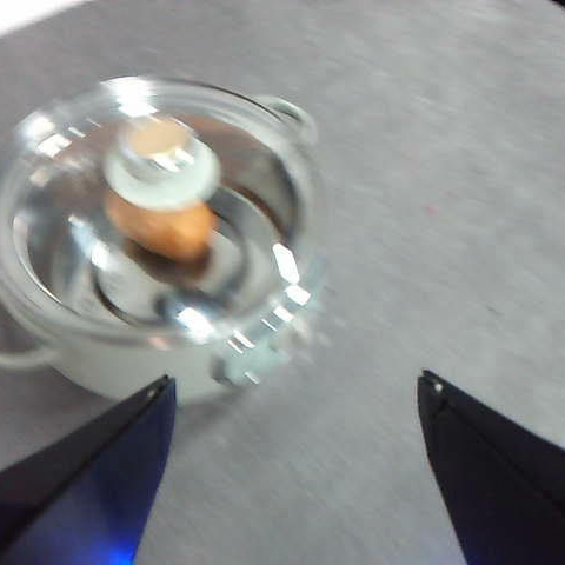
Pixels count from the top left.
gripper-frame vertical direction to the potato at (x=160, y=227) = down
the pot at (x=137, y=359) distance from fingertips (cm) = 25.8
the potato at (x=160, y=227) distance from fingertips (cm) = 32.0
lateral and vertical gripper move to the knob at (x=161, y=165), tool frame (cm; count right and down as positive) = (-8.8, -2.2)
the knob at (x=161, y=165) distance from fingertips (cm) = 25.5
